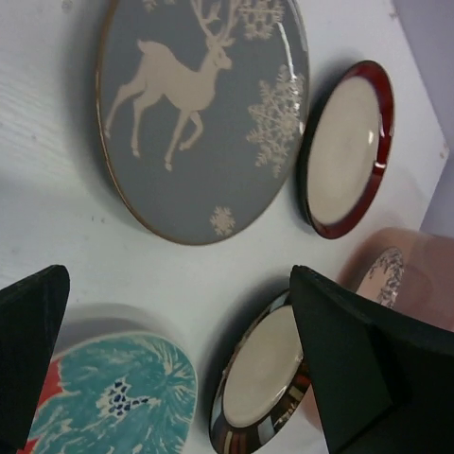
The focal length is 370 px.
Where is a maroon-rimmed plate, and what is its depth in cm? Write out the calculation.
Location: (342, 163)
Edges: (323, 236), (369, 60)
Size in pixels = sqrt((369 - 323)^2 + (236 - 60)^2) = 182 px
True size: about 19.3 cm
Distance from the camera = focal length * true size / size in pixels = 370 * 19.3 / 182 = 39.2 cm
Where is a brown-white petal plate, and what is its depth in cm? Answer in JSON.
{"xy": [264, 383], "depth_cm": 45.6}
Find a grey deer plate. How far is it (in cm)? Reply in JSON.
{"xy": [203, 79], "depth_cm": 26.2}
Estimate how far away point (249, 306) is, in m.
0.39
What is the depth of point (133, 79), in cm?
22.1
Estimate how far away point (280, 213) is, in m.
0.38
